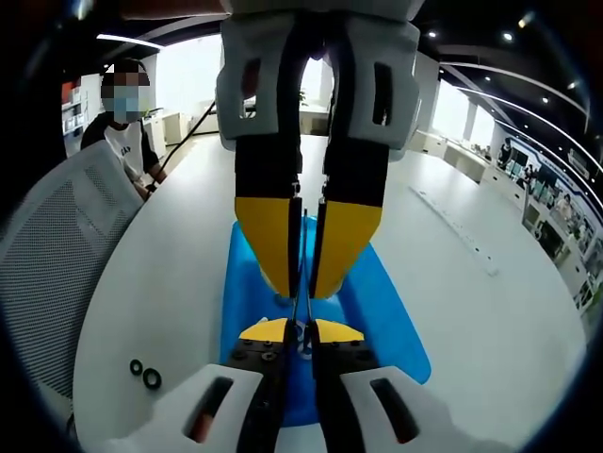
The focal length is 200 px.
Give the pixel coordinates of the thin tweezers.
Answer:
(308, 304)

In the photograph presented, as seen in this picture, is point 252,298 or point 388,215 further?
point 388,215

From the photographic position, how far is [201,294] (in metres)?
0.17

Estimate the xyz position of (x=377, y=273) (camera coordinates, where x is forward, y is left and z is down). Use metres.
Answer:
(0.153, -0.061, 0.034)

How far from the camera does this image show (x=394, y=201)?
360mm

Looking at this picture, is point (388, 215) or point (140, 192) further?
point (140, 192)

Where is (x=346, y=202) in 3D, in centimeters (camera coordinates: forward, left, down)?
(6.7, -1.5, -1.0)

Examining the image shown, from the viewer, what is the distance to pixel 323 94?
3.33 metres

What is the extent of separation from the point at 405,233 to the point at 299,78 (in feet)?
0.92

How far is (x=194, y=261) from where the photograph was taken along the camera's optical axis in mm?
200

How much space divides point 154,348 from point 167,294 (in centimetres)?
6.0

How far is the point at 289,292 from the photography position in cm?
8.5

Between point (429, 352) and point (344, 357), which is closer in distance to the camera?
point (344, 357)

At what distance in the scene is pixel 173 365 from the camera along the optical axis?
0.358ft

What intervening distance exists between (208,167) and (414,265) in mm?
460

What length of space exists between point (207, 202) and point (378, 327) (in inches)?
11.67

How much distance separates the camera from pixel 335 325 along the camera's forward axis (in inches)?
3.86

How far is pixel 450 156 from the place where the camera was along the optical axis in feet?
7.54
